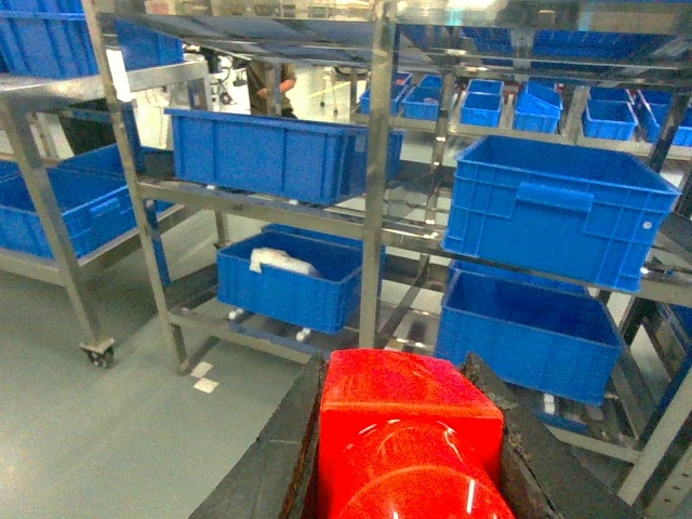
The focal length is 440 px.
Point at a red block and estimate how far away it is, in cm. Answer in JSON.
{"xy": [406, 433], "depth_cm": 7.1}
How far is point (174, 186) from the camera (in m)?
1.099
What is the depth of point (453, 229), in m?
0.755
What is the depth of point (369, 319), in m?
1.030
